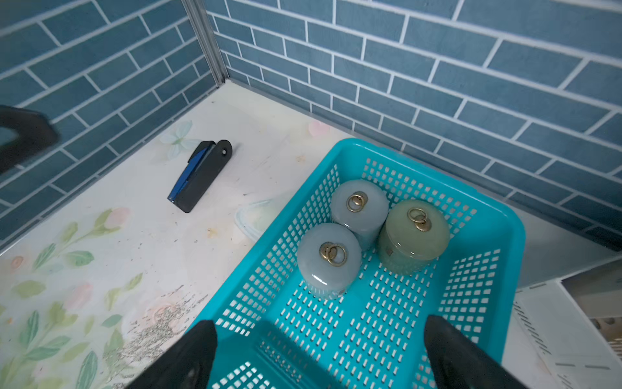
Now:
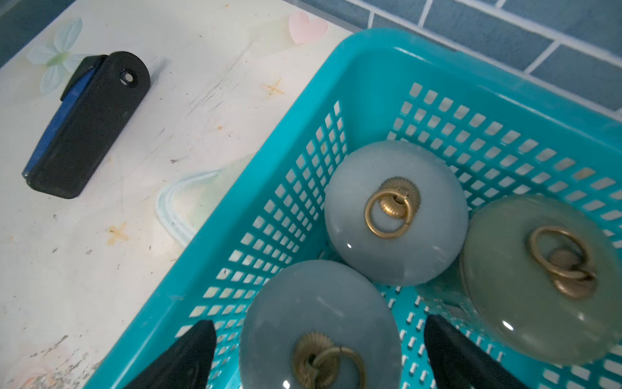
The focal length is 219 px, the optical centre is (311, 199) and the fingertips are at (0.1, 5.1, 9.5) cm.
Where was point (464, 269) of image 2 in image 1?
[387, 227]
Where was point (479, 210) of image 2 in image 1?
[393, 206]
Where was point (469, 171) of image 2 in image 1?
[391, 193]
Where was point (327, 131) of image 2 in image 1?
[331, 176]
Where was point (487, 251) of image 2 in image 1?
[393, 218]
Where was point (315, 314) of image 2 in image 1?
[327, 236]
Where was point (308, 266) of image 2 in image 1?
[324, 224]
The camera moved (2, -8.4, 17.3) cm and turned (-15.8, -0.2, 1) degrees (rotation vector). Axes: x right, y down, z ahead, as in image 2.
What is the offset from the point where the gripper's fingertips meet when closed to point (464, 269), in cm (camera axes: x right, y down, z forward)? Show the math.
Same point in image 1: (387, 227)
Lens distortion: small
Corrected for the turn = (387, 227) rotated by (15.8, 0.2, -1) degrees = (388, 165)
Parallax in y = 165 - 269 = -104 px
Pixels from centre = 165 - 199 = -34 px
Depth = (focal length * move down - pixels from centre * move ahead) / parallax = (219 * (-8.4) - (-34) * 17.3) / (-104) = (-1839.6 - (-588.2)) / (-104) = -1251.4 / (-104) = 12.0 cm
Right of the camera ~ 8.4 cm
Down from the camera ~ 3.6 cm
From the fingertips = (right, down, depth) - fingertips = (8.4, 3.6, 12.0) - (0.1, 5.1, 9.5) = (8.3, -1.5, 2.5) cm
Would the fingertips close on that exact spot? no
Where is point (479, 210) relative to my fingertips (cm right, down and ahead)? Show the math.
Same point in image 1: (393, 206)
Lens distortion: small
Corrected for the turn = (393, 206) rotated by (15.8, 0.2, -1) degrees = (396, 143)
Parallax in x = 396 - 479 = -83 px
Pixels from centre = 396 - 311 = 85 px
Depth = (focal length * move right - pixels from centre * move ahead) / parallax = (219 * 2 - 85 * 17.3) / (-83) = (438 - 1470.5) / (-83) = -1032.5 / (-83) = 12.4 cm
Right of the camera = (x - centre x) * depth / focal length = (479 - 311) * 12.4 / 219 = 9.5 cm
Down from the camera = (y - centre y) * depth / focal length = (210 - 199) * 12.4 / 219 = 0.6 cm
From the fingertips = (right, down, depth) - fingertips = (9.5, 0.6, 12.4) - (0.1, 5.1, 9.5) = (9.4, -4.5, 2.9) cm
Would the fingertips close on that exact spot? no
